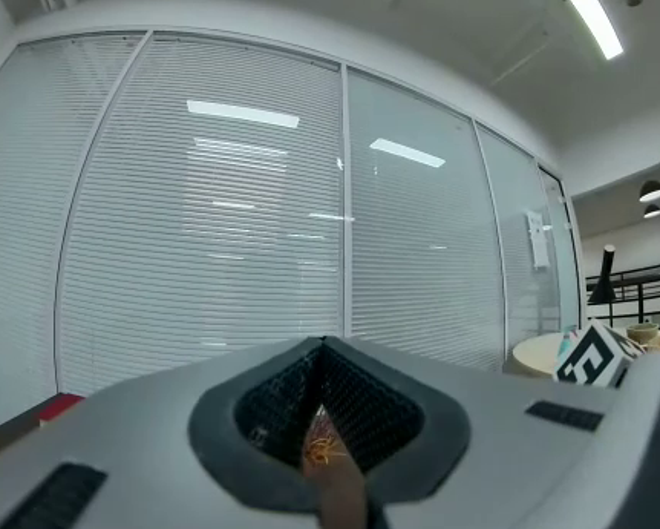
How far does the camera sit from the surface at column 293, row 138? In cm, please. 84.7 centimeters
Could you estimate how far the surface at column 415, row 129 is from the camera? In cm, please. 111.0 centimeters
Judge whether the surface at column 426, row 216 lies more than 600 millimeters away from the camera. yes
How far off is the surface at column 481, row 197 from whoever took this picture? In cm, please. 126.6 centimeters
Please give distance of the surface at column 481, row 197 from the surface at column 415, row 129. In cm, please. 60.2 centimeters
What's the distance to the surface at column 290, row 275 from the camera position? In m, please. 0.804 meters
